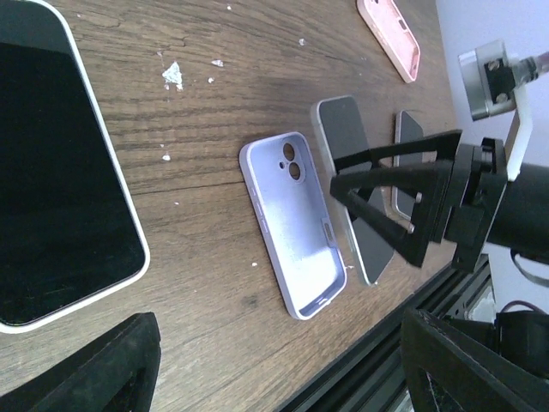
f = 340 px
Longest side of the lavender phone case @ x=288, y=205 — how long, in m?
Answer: 0.152
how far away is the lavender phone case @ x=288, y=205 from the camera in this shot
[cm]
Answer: 29.0
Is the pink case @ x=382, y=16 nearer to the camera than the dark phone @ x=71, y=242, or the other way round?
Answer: dark phone
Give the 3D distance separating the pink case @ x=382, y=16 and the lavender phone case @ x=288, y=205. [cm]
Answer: 34.3
